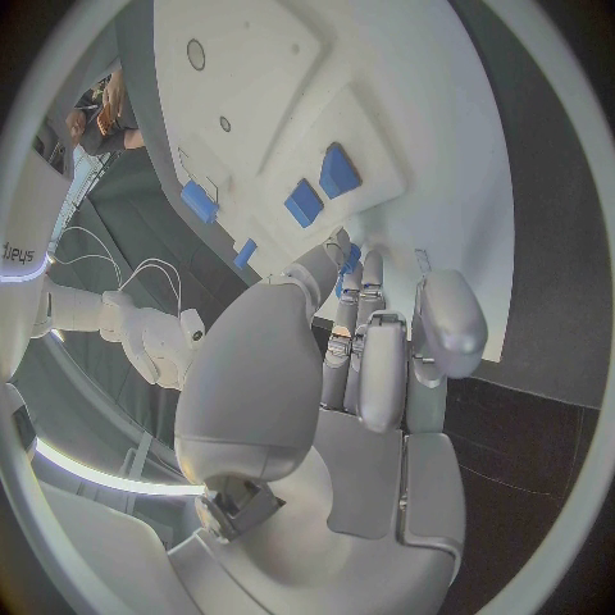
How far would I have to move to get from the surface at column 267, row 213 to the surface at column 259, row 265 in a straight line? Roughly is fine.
6 inches

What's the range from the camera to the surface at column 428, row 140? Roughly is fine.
2 inches

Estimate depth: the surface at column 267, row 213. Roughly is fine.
7 inches

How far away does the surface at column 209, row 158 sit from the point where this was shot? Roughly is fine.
6 inches

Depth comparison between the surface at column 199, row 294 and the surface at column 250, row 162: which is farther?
the surface at column 199, row 294

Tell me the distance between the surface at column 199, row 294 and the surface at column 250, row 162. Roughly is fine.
52 inches

